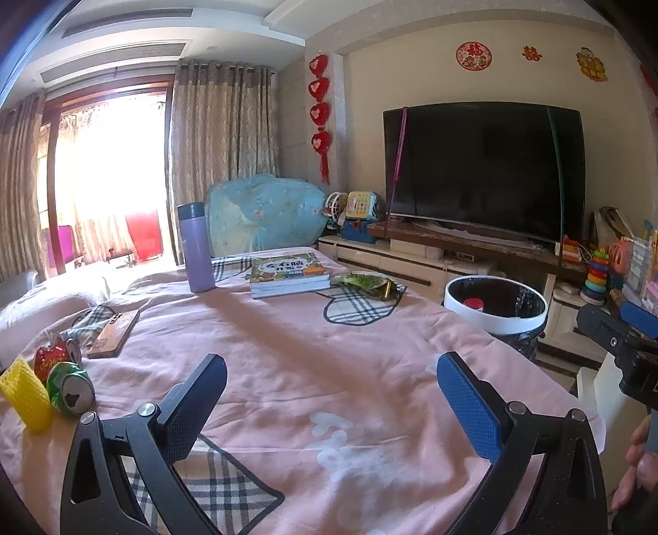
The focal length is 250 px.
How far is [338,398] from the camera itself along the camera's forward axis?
0.263 m

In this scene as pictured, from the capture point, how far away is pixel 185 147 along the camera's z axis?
195.6 cm

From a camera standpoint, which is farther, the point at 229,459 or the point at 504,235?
the point at 504,235

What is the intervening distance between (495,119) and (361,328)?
4.534 feet

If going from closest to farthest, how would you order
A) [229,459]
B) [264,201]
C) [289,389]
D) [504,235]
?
[229,459]
[289,389]
[504,235]
[264,201]

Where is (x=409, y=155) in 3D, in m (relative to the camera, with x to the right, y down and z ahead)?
(0.474, -0.793, 1.398)

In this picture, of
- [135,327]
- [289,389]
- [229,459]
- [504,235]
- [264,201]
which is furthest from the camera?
[264,201]

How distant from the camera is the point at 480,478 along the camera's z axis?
0.137 m

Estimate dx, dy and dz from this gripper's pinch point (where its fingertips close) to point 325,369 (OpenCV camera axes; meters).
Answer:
(-0.009, 0.071, 0.178)

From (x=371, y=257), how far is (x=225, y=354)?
1.341 m

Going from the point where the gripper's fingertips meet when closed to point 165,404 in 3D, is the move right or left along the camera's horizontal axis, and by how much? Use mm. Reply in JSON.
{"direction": "left", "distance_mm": 59}

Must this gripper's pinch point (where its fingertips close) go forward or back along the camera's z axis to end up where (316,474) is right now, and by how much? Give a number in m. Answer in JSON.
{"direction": "forward", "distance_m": 0.038}

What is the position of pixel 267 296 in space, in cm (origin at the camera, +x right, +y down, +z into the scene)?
(-13.3, 2.5, 51.1)

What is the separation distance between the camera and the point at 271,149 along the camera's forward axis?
238.1 cm

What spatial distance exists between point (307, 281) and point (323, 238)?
1.435m

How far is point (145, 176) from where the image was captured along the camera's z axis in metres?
2.270

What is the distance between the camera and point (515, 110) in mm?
858

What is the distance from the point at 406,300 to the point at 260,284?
28.5 cm

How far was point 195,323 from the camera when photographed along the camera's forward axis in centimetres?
42.5

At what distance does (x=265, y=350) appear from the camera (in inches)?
13.85

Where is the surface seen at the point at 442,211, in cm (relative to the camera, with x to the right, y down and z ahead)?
(63.9, -42.1, 136.4)

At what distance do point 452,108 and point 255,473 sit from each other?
1.676 metres

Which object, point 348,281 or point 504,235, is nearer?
point 348,281

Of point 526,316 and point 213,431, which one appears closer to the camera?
point 213,431

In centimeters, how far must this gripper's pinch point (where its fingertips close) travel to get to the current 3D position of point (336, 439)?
13.5

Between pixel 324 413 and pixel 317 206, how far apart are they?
1.818m

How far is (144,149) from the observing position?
211.1 centimetres
